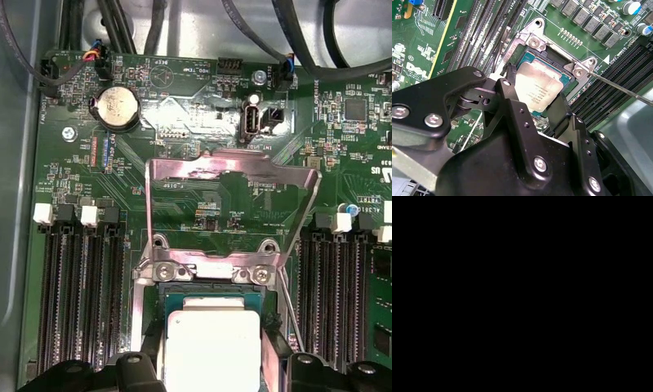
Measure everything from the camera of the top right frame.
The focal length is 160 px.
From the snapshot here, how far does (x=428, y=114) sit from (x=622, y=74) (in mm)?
151

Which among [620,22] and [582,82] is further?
[582,82]

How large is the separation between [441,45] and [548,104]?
0.337 feet

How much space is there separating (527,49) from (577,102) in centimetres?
7.3

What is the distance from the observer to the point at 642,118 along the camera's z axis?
150 millimetres

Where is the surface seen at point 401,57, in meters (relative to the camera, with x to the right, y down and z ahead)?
(-0.114, -0.037, 0.151)

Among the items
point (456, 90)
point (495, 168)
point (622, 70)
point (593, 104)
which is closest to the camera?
point (495, 168)

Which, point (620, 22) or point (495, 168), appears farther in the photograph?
point (620, 22)

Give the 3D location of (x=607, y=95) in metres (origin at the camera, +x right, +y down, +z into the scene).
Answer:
(0.083, -0.001, 0.156)

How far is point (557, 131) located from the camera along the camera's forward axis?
12.9 centimetres

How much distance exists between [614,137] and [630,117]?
25 millimetres

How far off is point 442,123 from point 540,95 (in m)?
0.10

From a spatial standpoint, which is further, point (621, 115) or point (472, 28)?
point (621, 115)

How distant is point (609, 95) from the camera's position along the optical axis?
0.15 metres

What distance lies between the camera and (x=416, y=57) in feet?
0.49

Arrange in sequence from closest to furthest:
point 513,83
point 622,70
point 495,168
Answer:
point 495,168
point 513,83
point 622,70

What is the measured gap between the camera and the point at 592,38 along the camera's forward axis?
0.13 metres

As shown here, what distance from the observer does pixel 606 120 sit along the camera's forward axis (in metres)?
0.17

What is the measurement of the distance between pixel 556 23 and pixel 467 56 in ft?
0.26

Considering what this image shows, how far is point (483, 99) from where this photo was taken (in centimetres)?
11.0

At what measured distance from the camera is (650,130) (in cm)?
13.8

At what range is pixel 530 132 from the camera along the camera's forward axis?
78mm

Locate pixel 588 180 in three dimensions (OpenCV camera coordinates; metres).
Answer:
(0.029, 0.037, 0.070)
